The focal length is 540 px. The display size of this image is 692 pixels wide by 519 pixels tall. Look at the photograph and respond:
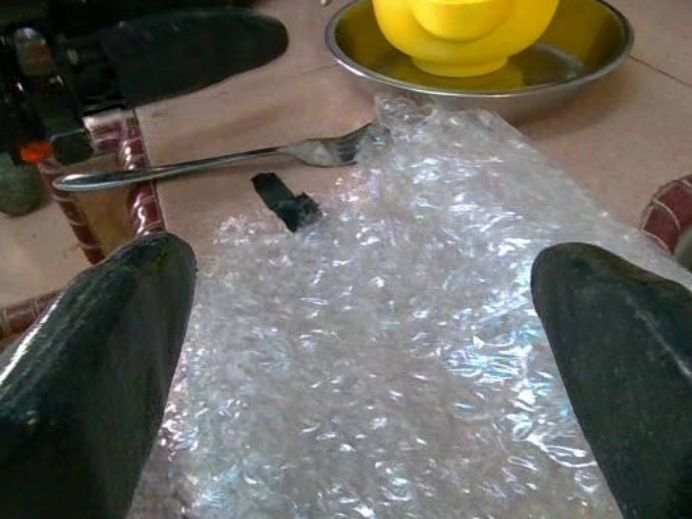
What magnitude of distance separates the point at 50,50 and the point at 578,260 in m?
0.182

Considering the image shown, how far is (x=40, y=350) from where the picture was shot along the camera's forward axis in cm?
6.2

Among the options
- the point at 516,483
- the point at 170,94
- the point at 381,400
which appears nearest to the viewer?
the point at 516,483

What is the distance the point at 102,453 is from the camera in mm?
64

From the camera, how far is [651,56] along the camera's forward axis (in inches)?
12.53

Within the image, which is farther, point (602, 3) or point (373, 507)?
point (602, 3)

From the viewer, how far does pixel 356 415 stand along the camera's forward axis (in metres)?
0.136

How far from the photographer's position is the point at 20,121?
0.604ft

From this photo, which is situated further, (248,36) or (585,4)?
(585,4)

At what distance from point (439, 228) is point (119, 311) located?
11.3 cm

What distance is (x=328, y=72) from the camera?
0.341 metres

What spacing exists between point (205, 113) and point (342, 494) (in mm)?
255

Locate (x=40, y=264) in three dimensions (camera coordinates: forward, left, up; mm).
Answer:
(400, 232, -3)

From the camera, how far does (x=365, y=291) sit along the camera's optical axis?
16.1 cm

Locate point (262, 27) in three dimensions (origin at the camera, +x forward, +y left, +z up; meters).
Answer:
(0.217, 0.035, 0.097)

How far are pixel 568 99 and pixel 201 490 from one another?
0.234 m

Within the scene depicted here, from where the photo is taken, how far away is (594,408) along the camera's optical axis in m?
0.082

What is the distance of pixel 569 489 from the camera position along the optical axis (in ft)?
0.364

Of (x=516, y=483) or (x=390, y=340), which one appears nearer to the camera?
(x=516, y=483)

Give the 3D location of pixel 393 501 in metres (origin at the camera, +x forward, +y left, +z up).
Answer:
(0.120, -0.011, -0.053)

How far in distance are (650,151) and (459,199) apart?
0.140 m

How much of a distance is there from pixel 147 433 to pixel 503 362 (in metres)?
0.087

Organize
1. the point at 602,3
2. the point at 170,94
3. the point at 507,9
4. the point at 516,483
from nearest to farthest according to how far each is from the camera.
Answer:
the point at 516,483 → the point at 170,94 → the point at 507,9 → the point at 602,3
